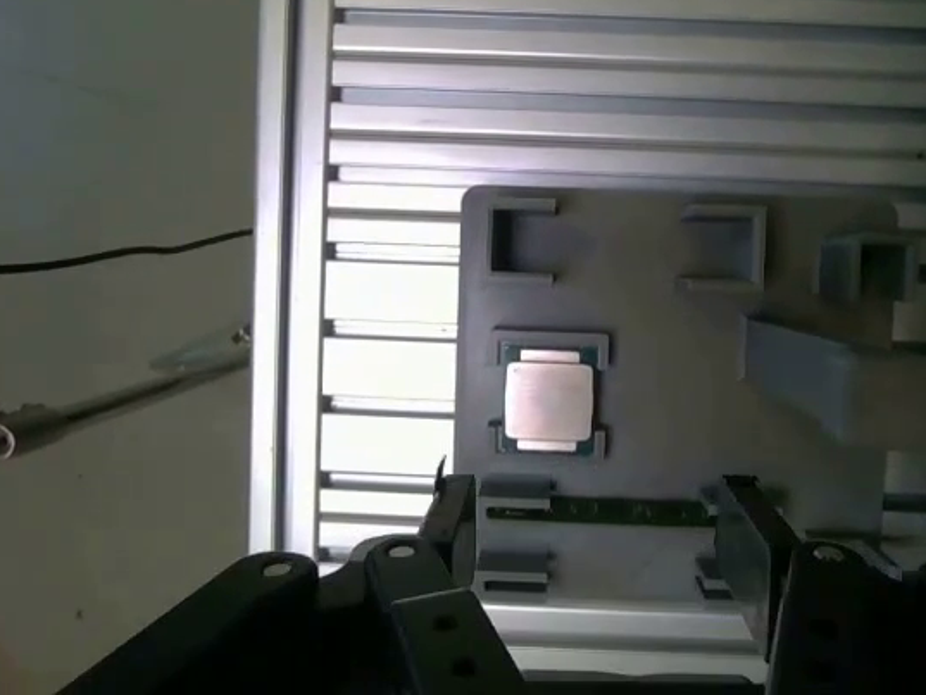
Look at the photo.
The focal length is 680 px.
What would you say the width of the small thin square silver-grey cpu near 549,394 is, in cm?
4.1 cm

